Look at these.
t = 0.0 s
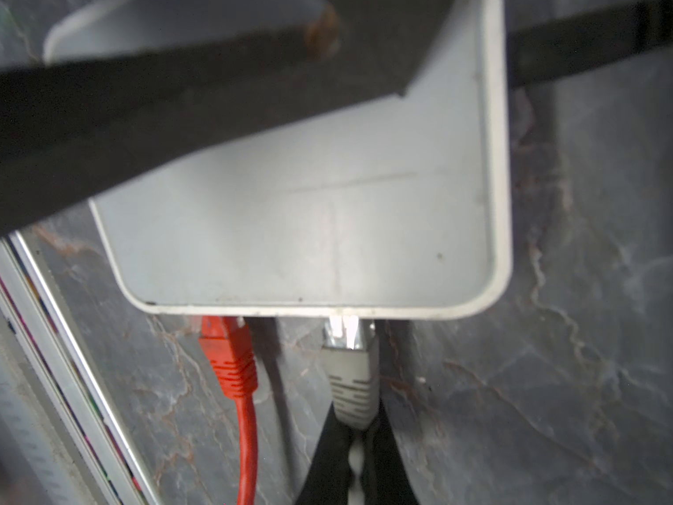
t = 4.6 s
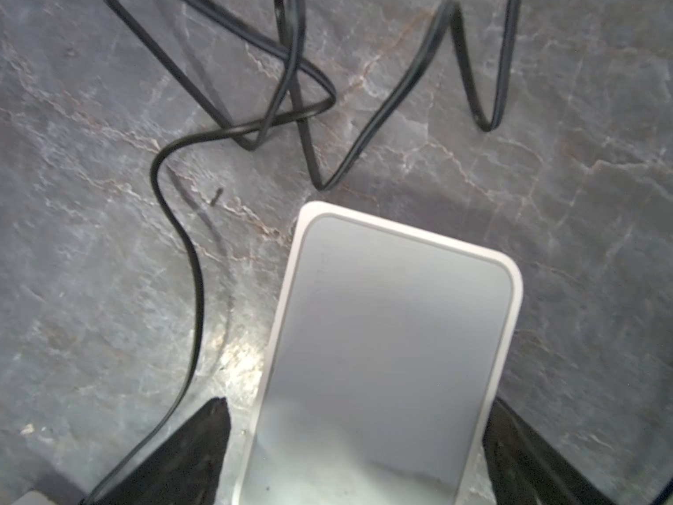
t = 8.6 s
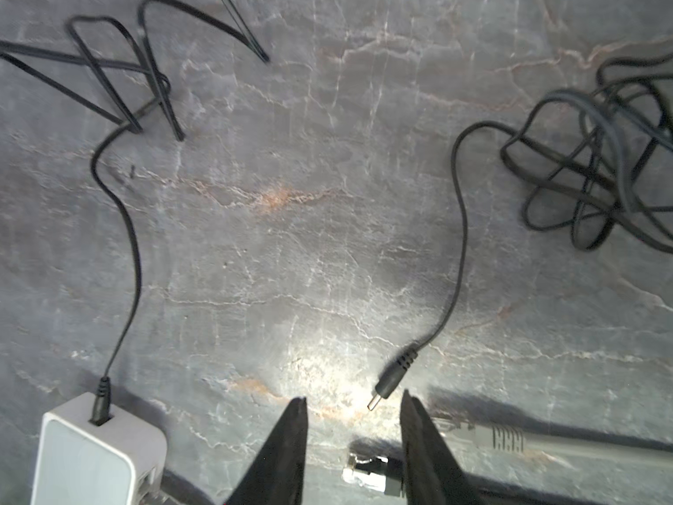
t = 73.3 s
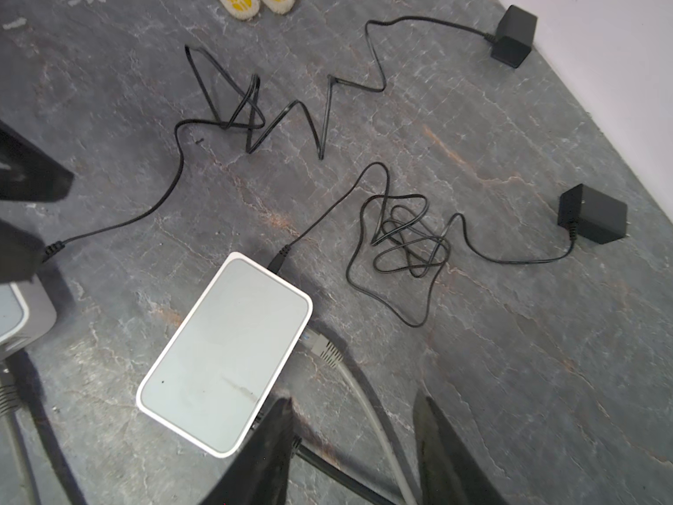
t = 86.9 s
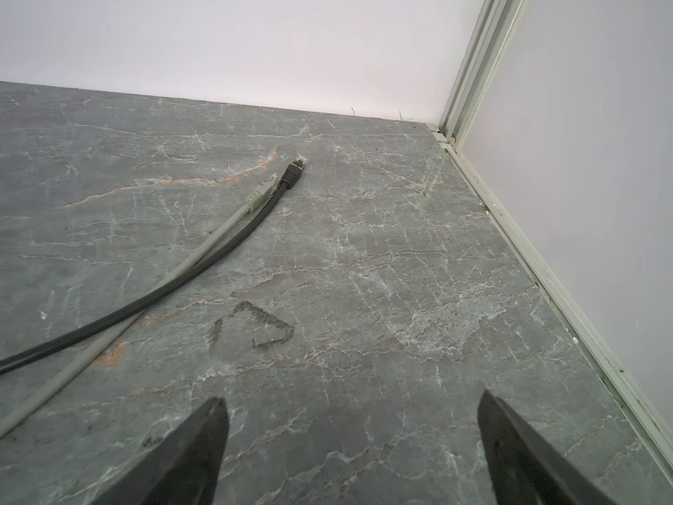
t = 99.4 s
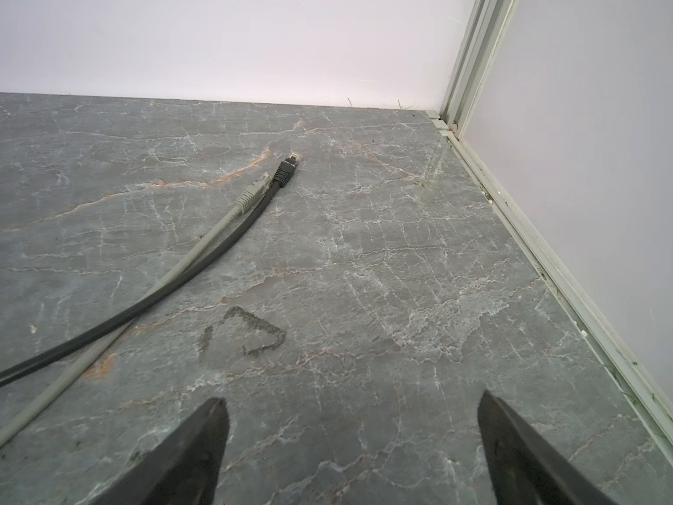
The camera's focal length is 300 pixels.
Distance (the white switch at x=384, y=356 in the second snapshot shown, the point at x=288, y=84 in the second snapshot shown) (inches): 4
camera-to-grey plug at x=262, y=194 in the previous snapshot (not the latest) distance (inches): 10
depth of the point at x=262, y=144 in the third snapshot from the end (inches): 10
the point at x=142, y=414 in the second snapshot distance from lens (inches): 5
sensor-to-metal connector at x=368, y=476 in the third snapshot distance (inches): 6
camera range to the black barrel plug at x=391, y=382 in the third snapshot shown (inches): 6
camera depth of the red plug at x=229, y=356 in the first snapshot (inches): 4
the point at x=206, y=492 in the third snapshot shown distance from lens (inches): 7
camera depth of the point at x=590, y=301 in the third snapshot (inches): 5
